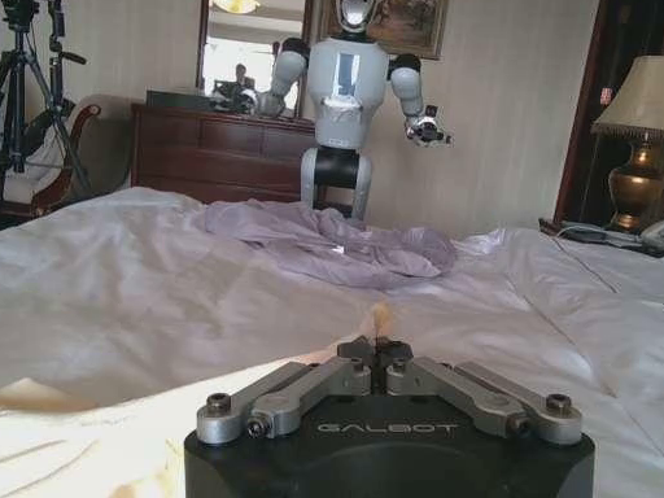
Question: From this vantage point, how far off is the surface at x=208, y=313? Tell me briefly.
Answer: About 0.72 meters from the camera.

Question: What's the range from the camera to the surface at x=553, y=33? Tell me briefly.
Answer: Roughly 3.16 meters from the viewpoint.

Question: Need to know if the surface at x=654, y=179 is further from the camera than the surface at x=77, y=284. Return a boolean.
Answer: True

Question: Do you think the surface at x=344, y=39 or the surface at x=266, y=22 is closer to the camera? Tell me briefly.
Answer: The surface at x=344, y=39, it seems.

